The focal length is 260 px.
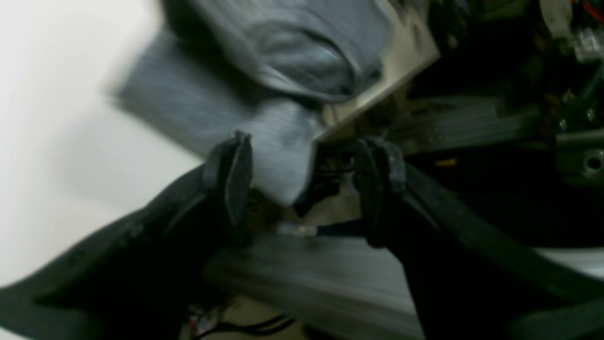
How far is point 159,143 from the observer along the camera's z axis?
0.555ft

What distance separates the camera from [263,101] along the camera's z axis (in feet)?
0.705

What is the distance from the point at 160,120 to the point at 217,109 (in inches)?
1.59

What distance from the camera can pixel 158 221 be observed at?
63 millimetres

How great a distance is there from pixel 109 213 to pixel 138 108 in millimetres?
64

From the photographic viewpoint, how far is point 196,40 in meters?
0.184

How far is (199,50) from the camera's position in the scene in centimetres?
18.5

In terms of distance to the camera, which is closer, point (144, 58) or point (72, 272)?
point (72, 272)

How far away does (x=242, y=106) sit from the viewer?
202mm

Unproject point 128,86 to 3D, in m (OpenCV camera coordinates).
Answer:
(-0.106, -0.051, 0.151)

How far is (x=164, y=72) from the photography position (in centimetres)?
16.7

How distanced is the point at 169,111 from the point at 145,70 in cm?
2.8

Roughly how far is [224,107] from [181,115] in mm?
33

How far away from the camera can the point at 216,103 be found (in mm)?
189

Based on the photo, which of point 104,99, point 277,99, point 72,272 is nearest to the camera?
point 72,272

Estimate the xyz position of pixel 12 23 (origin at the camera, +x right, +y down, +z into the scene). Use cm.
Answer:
(-15.3, -7.8, 12.9)

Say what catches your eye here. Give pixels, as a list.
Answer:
- t-shirt (278,146)

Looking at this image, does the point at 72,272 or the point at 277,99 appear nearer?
the point at 72,272
